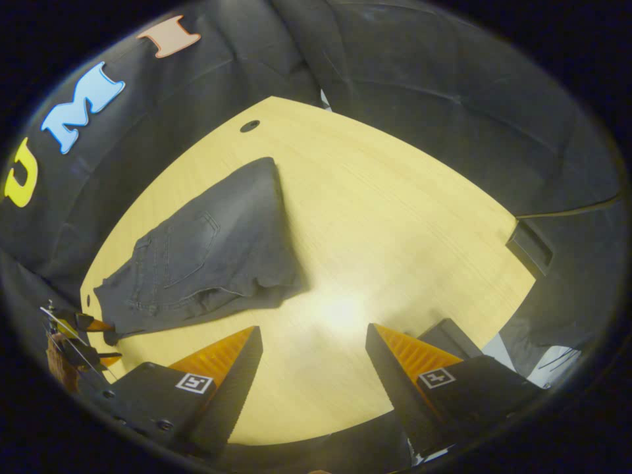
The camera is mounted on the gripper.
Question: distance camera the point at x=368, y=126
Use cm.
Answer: Looks like 32.5cm.

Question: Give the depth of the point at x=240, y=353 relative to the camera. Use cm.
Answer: Somewhere near 9.7cm.

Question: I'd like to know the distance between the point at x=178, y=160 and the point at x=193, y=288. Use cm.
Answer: Estimated: 48.2cm.

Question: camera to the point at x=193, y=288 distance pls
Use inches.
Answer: I'd say 7.9in.

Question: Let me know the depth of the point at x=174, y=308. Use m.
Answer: 0.216m or so.

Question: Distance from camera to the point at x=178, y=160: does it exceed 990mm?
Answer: No

